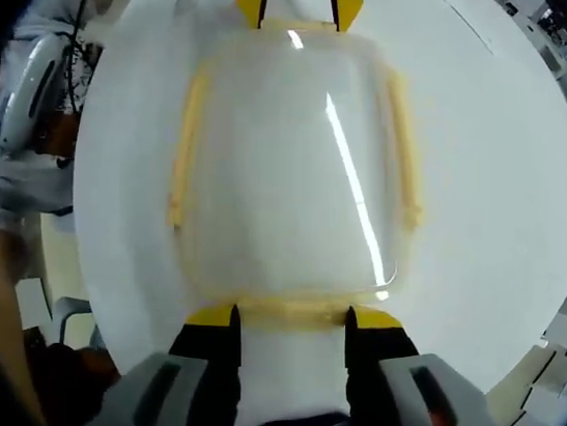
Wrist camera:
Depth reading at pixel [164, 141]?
Around 13.8 cm.
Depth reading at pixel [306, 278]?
Around 12.6 cm.
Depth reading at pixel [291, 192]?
Around 13.0 cm.
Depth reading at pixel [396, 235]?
Around 12.5 cm.
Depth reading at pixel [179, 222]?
Around 13.2 cm.
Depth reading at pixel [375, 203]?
Around 12.7 cm.
